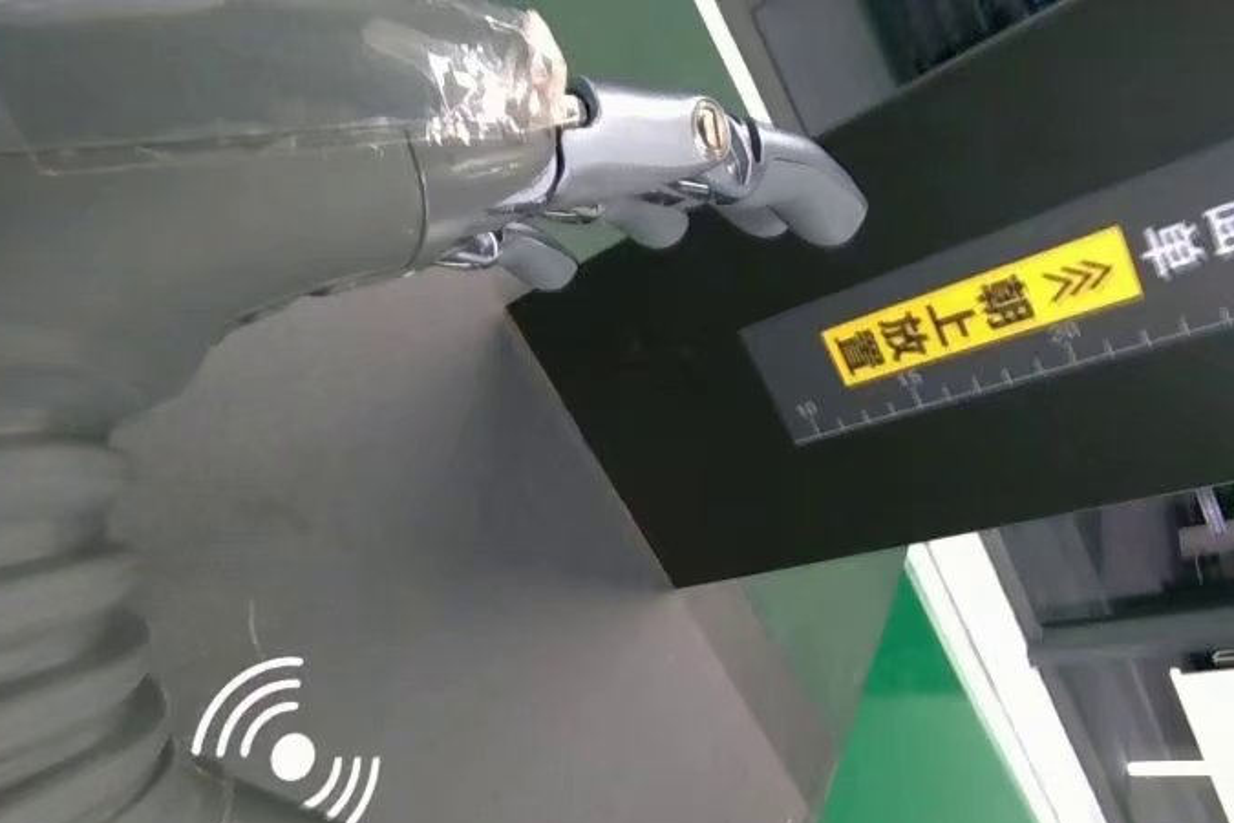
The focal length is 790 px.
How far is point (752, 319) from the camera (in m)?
0.280
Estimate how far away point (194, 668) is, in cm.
20.0
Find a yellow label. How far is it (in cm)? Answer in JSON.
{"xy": [1075, 278], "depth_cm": 22.7}
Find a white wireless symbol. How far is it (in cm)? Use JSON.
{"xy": [295, 754], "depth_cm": 21.4}
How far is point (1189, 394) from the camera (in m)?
0.228
